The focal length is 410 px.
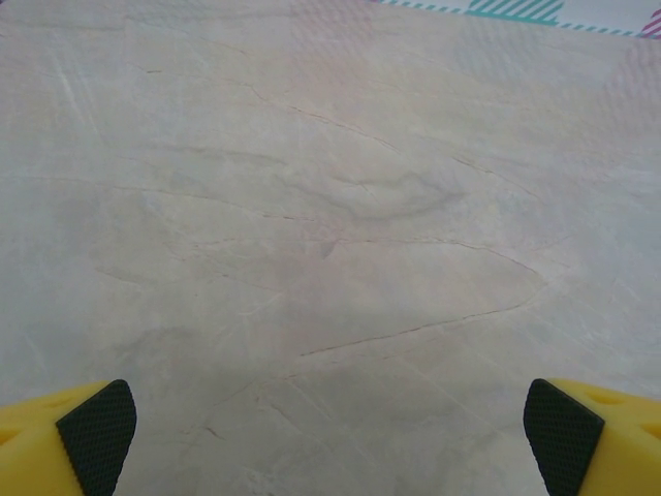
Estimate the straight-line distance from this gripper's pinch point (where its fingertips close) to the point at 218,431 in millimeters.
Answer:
62

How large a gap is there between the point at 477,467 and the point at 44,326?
16.5 centimetres

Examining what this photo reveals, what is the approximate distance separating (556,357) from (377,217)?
0.322 feet

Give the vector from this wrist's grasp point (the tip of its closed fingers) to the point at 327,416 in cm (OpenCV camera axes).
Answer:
(0.0, 2.4, 4.9)

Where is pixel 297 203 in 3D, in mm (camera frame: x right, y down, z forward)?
(-13, -23, 202)

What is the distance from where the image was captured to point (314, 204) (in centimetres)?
20.3

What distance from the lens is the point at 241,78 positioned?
0.872 feet

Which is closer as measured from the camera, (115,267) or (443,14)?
(115,267)

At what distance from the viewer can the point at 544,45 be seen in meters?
0.34

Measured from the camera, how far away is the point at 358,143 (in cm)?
23.5

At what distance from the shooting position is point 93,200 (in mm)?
191

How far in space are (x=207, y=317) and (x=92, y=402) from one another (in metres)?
0.08

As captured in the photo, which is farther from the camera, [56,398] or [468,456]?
[468,456]

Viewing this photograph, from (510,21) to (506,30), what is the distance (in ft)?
0.08

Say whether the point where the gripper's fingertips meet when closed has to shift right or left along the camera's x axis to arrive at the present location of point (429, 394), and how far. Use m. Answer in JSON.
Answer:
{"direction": "right", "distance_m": 0.038}

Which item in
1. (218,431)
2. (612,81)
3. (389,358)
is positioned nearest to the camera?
(218,431)

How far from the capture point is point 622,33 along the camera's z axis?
1.238 feet

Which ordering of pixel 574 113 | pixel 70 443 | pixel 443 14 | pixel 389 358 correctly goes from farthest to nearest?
pixel 443 14 → pixel 574 113 → pixel 389 358 → pixel 70 443

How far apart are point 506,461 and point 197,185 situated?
17.6 cm

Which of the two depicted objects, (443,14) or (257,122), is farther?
(443,14)

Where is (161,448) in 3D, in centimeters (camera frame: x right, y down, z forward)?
(-5.3, 6.5, 13.1)

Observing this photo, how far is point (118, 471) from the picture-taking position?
0.09 meters

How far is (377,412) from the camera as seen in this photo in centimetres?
14.4

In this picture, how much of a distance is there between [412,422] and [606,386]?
8.1 cm

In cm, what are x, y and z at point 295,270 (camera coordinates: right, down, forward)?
(-1.3, 0.9, 17.8)

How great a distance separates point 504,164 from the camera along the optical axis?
0.24 m

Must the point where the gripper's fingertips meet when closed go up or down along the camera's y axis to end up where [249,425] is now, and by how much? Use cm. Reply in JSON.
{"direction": "down", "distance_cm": 2.5}
